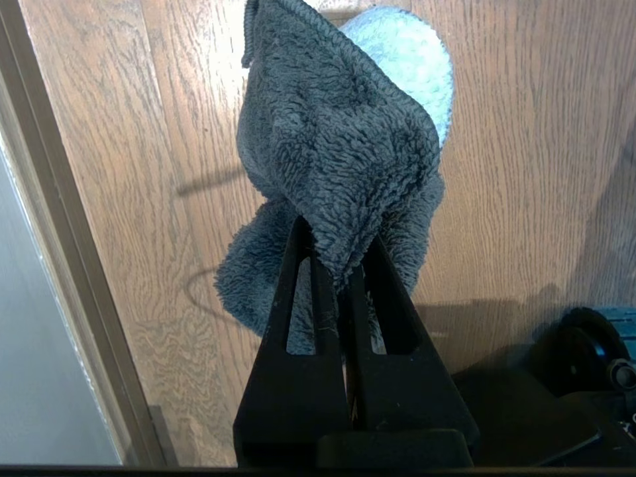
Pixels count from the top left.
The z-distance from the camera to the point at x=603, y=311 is 20 inches.
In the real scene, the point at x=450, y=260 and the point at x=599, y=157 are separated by 8 inches, point to point.
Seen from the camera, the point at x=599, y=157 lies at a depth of 19 inches.
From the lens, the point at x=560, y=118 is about 19 inches away.
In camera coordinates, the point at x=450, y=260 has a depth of 21 inches.
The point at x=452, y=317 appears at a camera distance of 23 inches.
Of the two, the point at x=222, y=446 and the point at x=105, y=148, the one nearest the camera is the point at x=105, y=148.
